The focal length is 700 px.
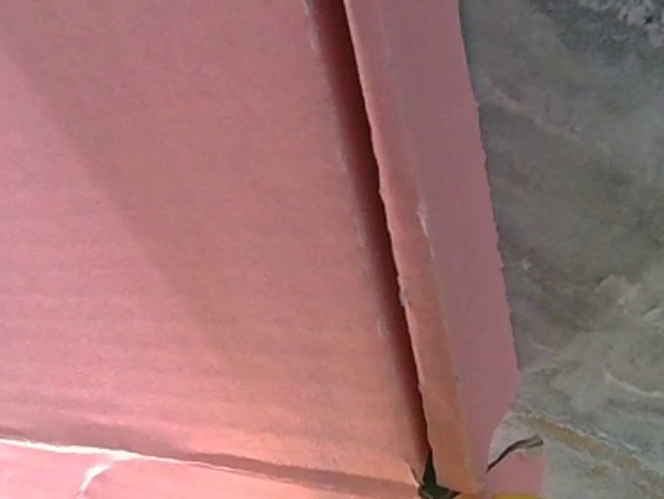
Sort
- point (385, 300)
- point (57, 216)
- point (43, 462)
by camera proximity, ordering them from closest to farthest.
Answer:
1. point (385, 300)
2. point (57, 216)
3. point (43, 462)

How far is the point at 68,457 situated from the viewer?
12.6 cm

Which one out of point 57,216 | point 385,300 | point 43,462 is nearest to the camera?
point 385,300

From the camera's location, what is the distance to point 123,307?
104mm

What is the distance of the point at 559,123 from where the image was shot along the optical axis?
0.299 ft

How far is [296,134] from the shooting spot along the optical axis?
7.8cm

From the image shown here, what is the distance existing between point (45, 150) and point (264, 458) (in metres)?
0.053

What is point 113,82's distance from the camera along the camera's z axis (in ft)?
0.295

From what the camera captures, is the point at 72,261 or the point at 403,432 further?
the point at 72,261

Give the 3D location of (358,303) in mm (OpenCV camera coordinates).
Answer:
(3, 6, 82)

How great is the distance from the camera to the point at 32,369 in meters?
0.121

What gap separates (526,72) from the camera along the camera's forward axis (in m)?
0.091

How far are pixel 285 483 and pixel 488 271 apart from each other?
0.137 ft

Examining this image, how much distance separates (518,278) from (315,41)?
0.163ft

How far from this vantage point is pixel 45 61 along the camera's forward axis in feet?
0.311

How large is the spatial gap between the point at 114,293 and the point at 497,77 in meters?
0.062

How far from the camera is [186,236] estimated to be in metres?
0.093

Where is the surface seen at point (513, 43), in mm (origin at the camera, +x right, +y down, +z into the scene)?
(24, -27, 90)

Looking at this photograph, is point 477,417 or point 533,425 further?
point 533,425

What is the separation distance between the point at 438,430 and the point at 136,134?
2.09 inches

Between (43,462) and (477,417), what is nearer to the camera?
(477,417)

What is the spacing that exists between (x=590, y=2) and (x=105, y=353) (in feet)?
0.280

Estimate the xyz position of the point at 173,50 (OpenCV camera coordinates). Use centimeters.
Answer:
(-1.8, -2.3, 8.3)
